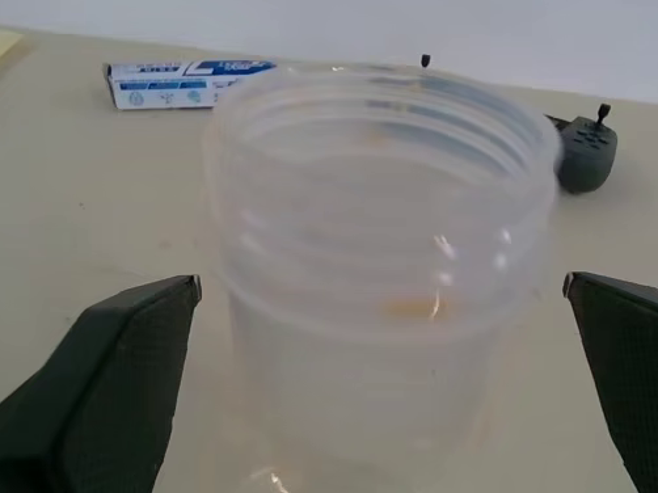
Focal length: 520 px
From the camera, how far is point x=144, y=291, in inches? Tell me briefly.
3.5 in from the camera.
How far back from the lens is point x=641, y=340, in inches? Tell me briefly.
It's 2.9 in away.
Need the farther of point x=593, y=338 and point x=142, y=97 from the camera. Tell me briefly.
The farther one is point x=142, y=97.
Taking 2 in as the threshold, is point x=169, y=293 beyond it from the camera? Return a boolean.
true
